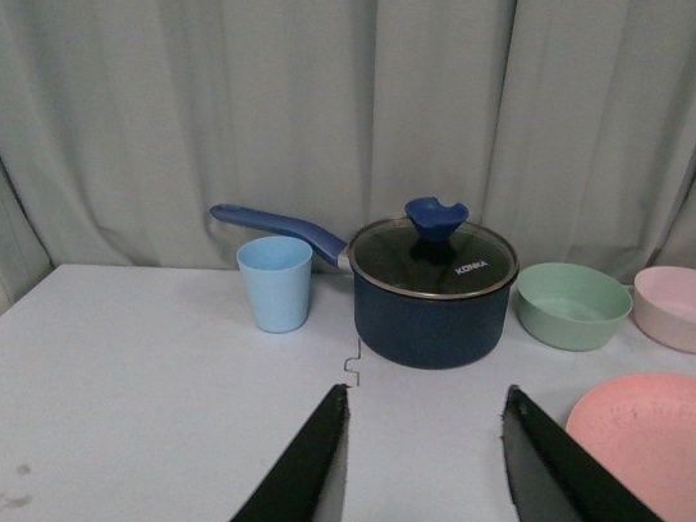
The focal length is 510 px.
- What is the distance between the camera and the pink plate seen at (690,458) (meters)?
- Close to 0.383 meters.
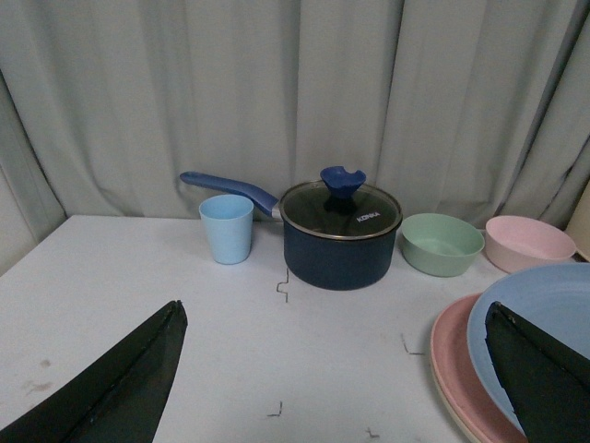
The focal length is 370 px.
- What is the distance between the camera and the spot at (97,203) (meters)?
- Close to 0.643 meters.
